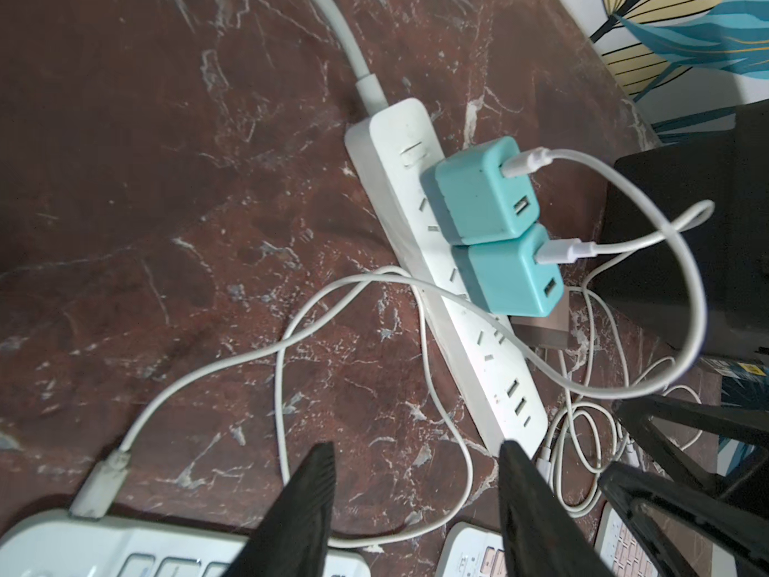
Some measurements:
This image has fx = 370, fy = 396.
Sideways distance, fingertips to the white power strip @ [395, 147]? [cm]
left 0.9
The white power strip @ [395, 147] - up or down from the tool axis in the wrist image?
up
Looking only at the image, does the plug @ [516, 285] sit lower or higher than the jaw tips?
higher
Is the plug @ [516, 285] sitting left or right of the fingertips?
right
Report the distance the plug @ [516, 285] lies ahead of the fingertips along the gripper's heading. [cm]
9.1
